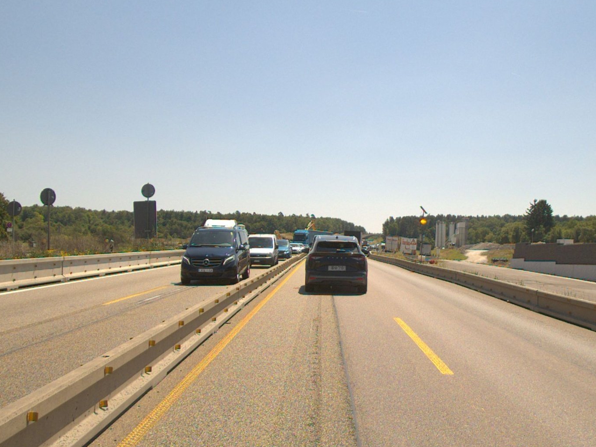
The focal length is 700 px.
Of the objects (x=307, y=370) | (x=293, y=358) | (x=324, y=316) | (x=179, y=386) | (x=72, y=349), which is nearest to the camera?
(x=179, y=386)

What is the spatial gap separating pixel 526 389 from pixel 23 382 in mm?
5304

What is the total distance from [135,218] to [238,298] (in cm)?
2626

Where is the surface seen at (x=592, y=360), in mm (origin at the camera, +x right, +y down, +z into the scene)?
(3964, 1761, 9227)

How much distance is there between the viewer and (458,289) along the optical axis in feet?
78.9

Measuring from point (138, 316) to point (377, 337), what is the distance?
532 cm

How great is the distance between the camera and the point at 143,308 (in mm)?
15595

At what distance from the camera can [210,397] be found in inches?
266

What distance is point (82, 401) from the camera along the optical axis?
16.8 ft

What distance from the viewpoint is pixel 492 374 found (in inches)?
315

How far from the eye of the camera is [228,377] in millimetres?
7742

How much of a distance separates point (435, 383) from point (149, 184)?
113 feet

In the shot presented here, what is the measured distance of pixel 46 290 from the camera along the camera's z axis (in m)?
20.6

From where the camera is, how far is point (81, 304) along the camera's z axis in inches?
648

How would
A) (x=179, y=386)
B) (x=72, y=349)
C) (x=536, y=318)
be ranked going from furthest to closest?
(x=536, y=318) > (x=72, y=349) > (x=179, y=386)

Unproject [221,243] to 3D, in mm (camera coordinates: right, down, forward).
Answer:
(-2886, 728, 26953)

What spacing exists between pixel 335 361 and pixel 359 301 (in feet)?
28.8

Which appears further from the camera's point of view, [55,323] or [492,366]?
[55,323]

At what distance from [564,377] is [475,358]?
1.45 m

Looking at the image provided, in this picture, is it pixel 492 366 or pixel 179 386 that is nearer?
pixel 179 386

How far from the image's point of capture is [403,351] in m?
9.70

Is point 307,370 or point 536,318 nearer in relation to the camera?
point 307,370

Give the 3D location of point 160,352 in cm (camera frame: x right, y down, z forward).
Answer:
(-151, 135, 785)
